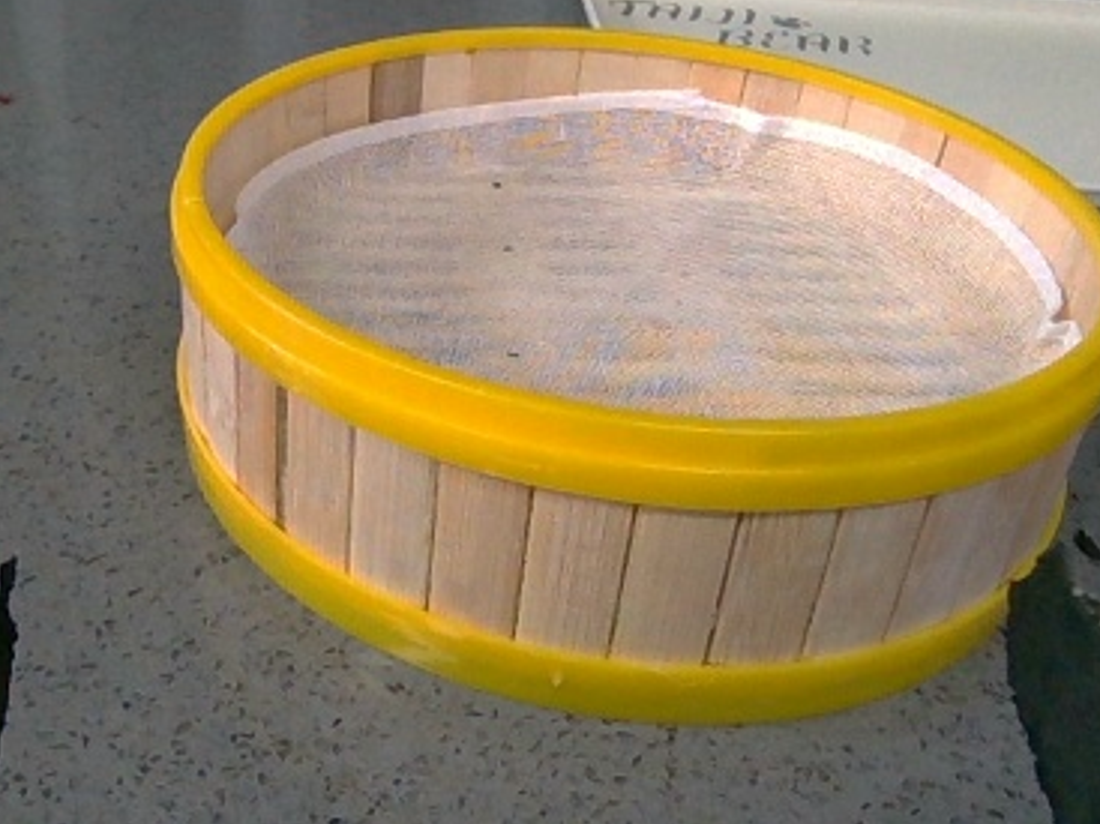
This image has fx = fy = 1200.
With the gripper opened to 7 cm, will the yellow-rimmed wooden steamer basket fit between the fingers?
no

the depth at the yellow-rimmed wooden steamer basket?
The depth is 21.1 cm.

